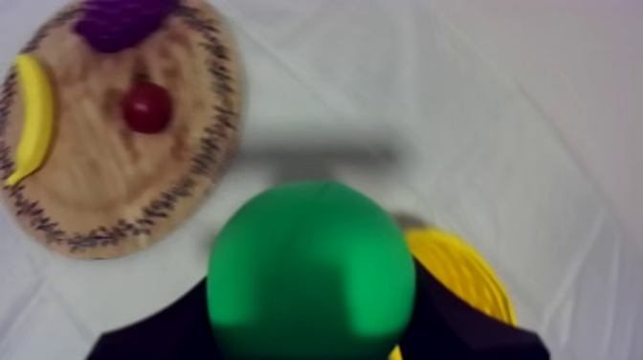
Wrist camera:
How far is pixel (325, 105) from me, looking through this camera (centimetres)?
35.3 centimetres
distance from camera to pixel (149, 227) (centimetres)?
30.5 centimetres
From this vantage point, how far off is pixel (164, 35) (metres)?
0.336 metres
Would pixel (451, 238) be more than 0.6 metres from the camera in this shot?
no
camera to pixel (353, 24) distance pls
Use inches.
14.5 inches
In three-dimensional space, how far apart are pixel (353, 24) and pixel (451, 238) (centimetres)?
24.8 centimetres
